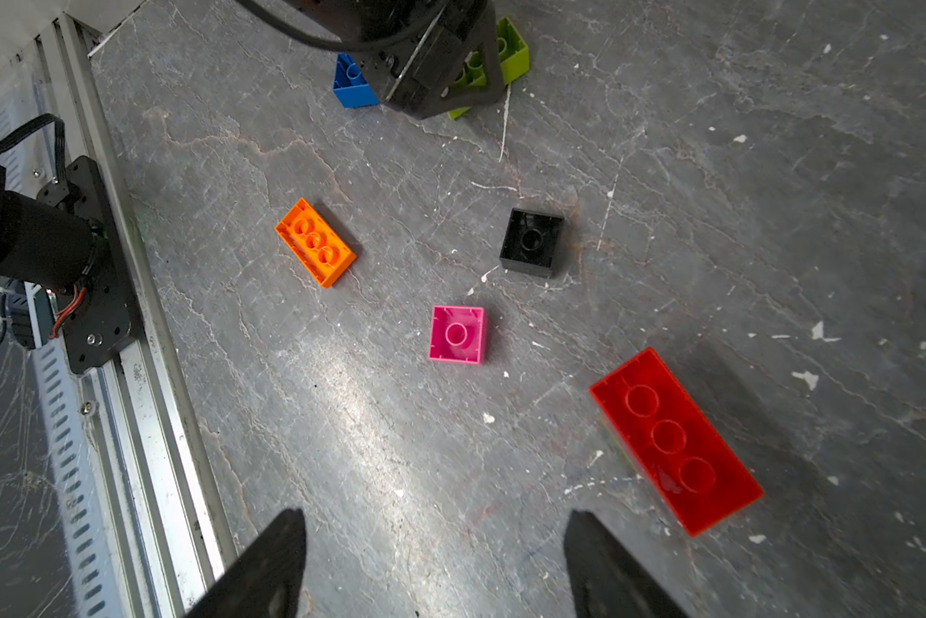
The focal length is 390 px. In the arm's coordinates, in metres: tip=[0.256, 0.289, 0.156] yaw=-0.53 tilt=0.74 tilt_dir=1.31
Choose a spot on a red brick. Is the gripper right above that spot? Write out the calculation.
Red brick: pixel (675, 439)
Going straight down, the gripper lands at: (501, 461)
Gap right in the image ≈ 0.077 m
Gap up in the image ≈ 0.017 m
Image right, in the arm's axes = (cos(yaw), sin(yaw)) = (cos(-0.53), sin(-0.53)) = (0.863, -0.506)
Image up, in the arm's axes = (-sin(yaw), cos(yaw)) = (0.506, 0.863)
Move = gap right · image right + gap up · image up = 0.077 · (0.863, -0.506) + 0.017 · (0.506, 0.863) = (0.075, -0.024) m
Target = tip + move = (0.256, 0.289) + (0.075, -0.024) = (0.331, 0.265) m
Distance to move = √(0.075² + (-0.024)²) = 0.079 m
Lined up (within 0.02 m)? 0.079 ≥ 0.02, so no
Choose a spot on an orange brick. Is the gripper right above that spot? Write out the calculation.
Orange brick: pixel (317, 251)
Going straight down, the gripper lands at: (501, 461)
Gap right in the image ≈ -0.129 m
Gap up in the image ≈ 0.131 m
Image right, in the arm's axes = (cos(yaw), sin(yaw)) = (cos(-0.53), sin(-0.53)) = (0.863, -0.506)
Image up, in the arm's axes = (-sin(yaw), cos(yaw)) = (0.506, 0.863)
Move = gap right · image right + gap up · image up = -0.129 · (0.863, -0.506) + 0.131 · (0.506, 0.863) = (-0.045, 0.178) m
Target = tip + move = (0.256, 0.289) + (-0.045, 0.178) = (0.211, 0.467) m
Distance to move = √((-0.045)² + 0.178²) = 0.184 m
Lined up (within 0.02 m)? 0.184 ≥ 0.02, so no
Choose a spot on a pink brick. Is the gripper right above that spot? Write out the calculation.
Pink brick: pixel (458, 335)
Going straight down, the gripper lands at: (501, 461)
Gap right in the image ≈ -0.023 m
Gap up in the image ≈ 0.069 m
Image right, in the arm's axes = (cos(yaw), sin(yaw)) = (cos(-0.53), sin(-0.53)) = (0.863, -0.506)
Image up, in the arm's axes = (-sin(yaw), cos(yaw)) = (0.506, 0.863)
Move = gap right · image right + gap up · image up = -0.023 · (0.863, -0.506) + 0.069 · (0.506, 0.863) = (0.015, 0.071) m
Target = tip + move = (0.256, 0.289) + (0.015, 0.071) = (0.271, 0.360) m
Distance to move = √(0.015² + 0.071²) = 0.073 m
Lined up (within 0.02 m)? 0.073 ≥ 0.02, so no
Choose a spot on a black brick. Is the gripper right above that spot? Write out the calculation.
Black brick: pixel (532, 243)
Going straight down, the gripper lands at: (501, 461)
Gap right in the image ≈ 0.023 m
Gap up in the image ≈ 0.121 m
Image right, in the arm's axes = (cos(yaw), sin(yaw)) = (cos(-0.53), sin(-0.53)) = (0.863, -0.506)
Image up, in the arm's axes = (-sin(yaw), cos(yaw)) = (0.506, 0.863)
Move = gap right · image right + gap up · image up = 0.023 · (0.863, -0.506) + 0.121 · (0.506, 0.863) = (0.081, 0.093) m
Target = tip + move = (0.256, 0.289) + (0.081, 0.093) = (0.337, 0.382) m
Distance to move = √(0.081² + 0.093²) = 0.123 m
Lined up (within 0.02 m)? 0.123 ≥ 0.02, so no
